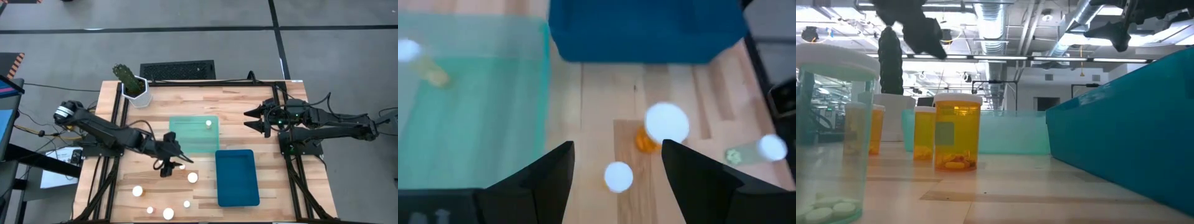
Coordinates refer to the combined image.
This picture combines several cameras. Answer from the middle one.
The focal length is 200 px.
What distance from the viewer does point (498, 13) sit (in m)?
0.32

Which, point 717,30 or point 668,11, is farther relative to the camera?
point 668,11

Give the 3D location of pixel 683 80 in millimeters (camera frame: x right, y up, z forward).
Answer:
(128, 50, 302)

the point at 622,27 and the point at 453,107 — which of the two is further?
the point at 622,27

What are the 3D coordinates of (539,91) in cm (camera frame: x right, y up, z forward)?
(-8.2, 3.2, 27.5)

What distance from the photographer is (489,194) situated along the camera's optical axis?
0.131ft

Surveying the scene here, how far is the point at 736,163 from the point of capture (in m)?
0.26

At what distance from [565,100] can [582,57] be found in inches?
2.53

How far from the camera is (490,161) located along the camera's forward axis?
0.24 m

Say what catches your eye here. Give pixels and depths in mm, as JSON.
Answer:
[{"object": "narrow bottle", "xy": [618, 176], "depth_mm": 181}]

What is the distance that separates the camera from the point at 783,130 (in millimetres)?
278

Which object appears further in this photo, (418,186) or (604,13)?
(604,13)

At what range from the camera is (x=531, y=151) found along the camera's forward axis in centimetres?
24.5

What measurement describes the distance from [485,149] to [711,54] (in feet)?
1.07

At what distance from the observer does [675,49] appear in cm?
27.4

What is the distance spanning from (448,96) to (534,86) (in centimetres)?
11.0

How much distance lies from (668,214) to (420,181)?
0.28 meters

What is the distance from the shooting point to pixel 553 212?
75 millimetres
